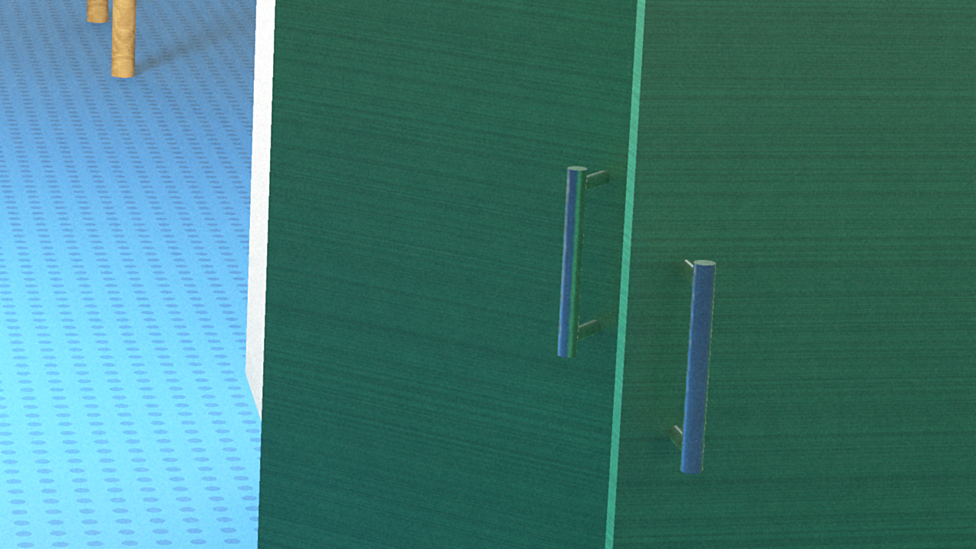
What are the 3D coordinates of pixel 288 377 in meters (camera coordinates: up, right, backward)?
(-0.061, -0.118, -1.948)

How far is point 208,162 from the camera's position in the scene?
137.92 inches

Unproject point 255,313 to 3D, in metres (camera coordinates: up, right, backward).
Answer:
(-0.032, -0.187, -2.637)

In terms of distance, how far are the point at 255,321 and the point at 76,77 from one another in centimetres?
135.8

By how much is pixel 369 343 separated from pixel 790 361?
35.1 cm

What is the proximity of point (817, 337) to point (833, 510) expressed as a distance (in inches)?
3.65

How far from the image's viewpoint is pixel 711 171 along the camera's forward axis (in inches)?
63.20

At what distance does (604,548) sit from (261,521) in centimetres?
23.8

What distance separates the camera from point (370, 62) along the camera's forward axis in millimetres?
1876

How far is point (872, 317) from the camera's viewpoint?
164.3 centimetres

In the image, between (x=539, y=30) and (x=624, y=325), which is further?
(x=539, y=30)

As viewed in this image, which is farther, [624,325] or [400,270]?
[400,270]

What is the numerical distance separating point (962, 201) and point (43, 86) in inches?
92.95

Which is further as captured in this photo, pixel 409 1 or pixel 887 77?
pixel 409 1

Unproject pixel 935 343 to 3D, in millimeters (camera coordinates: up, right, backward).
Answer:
(-35, 226, -1655)

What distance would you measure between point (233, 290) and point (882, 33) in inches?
56.71

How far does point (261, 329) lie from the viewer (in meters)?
2.582

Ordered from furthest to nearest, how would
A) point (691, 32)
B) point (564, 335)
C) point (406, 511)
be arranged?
point (406, 511), point (564, 335), point (691, 32)

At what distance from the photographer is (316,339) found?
193.2 cm

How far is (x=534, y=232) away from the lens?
1839 millimetres

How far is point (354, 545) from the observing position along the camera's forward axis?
1.945m

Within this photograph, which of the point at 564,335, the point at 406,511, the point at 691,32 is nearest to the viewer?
the point at 691,32

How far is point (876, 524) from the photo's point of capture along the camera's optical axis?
65.84 inches
